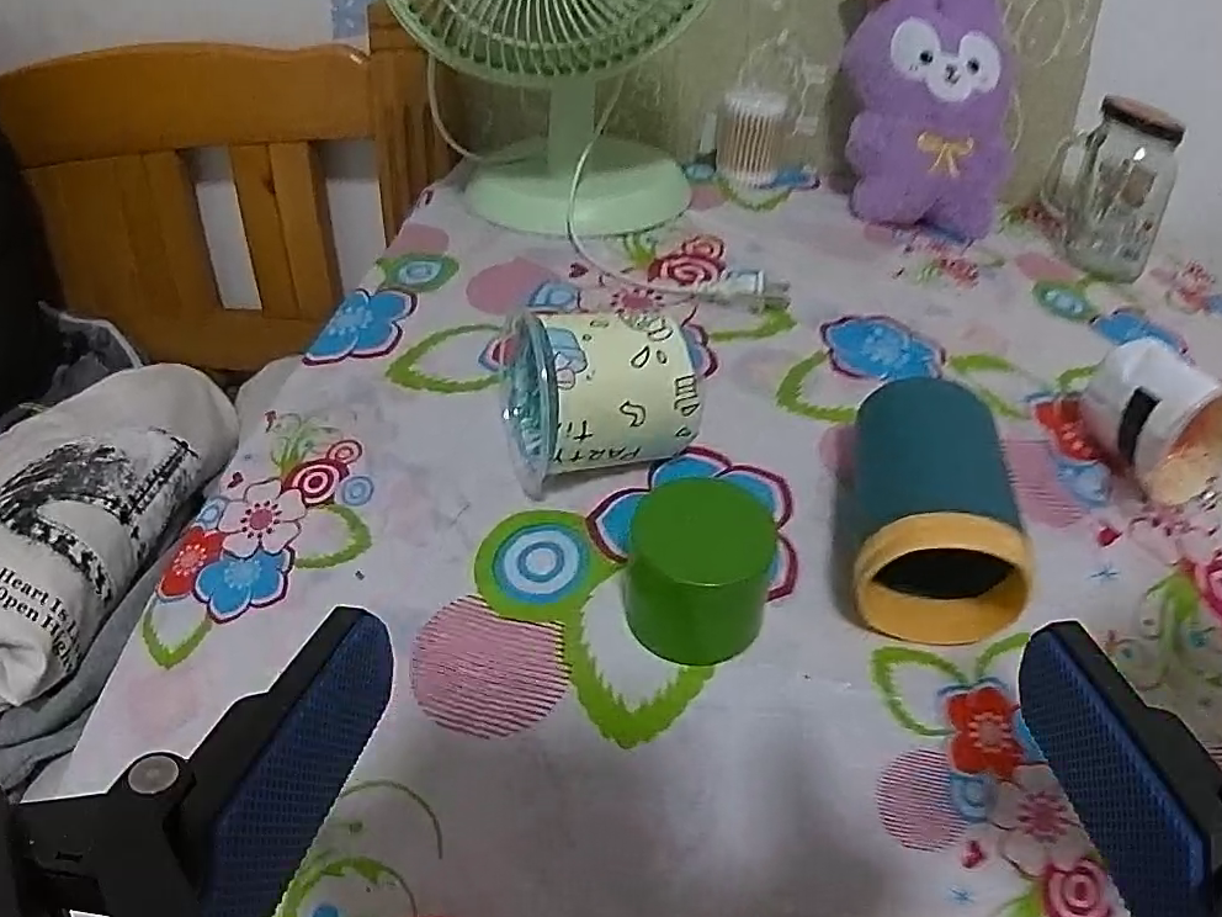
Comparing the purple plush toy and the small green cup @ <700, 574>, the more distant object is the purple plush toy.
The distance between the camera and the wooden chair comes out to 64.2 cm.
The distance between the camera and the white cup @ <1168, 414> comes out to 31.2 cm.
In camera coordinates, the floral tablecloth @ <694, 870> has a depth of 19.6 cm.
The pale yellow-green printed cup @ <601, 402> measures 6.5 cm across.
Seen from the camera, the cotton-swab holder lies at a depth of 59.8 cm.
